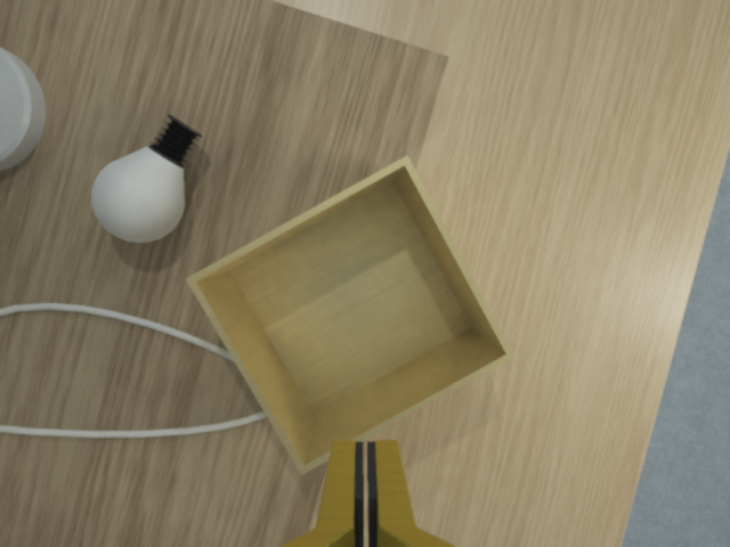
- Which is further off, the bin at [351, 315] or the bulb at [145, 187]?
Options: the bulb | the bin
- the bin
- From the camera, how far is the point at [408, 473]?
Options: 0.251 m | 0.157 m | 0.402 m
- 0.402 m
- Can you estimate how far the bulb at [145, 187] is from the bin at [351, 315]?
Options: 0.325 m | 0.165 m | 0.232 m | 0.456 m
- 0.165 m
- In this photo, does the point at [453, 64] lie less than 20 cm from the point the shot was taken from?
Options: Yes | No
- No
